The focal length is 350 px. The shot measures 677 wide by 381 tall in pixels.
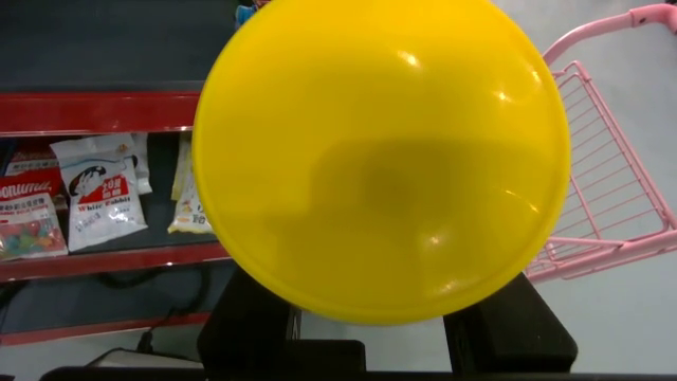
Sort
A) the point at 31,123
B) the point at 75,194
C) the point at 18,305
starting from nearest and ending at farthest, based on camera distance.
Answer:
1. the point at 31,123
2. the point at 75,194
3. the point at 18,305

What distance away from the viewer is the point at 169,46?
13.92 inches

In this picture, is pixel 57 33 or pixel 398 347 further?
pixel 398 347

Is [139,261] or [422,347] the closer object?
[139,261]

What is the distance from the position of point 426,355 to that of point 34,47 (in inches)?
49.15

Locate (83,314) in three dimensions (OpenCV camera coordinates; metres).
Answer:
(-0.726, 0.349, 0.976)

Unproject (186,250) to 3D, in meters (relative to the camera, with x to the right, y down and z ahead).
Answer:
(-0.303, 0.117, 0.688)

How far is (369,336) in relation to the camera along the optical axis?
1.17m

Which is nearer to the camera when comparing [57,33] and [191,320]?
[57,33]

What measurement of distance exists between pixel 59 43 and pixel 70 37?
1.2cm

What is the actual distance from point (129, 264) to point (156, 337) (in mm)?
459

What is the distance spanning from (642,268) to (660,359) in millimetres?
327

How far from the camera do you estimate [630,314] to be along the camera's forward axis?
4.214 feet

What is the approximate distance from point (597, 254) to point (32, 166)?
1.05 metres

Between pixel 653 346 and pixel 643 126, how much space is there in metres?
1.18

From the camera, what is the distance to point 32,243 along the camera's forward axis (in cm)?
63.6

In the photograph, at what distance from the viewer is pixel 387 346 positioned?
1168mm

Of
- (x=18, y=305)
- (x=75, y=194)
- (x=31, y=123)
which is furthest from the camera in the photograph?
(x=18, y=305)

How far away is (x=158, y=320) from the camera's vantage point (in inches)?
39.26

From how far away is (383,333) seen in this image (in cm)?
116.8

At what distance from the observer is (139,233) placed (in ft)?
2.23

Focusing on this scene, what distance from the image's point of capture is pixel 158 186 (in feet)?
2.39

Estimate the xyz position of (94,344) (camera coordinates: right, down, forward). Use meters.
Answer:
(-0.706, 0.441, 0.994)
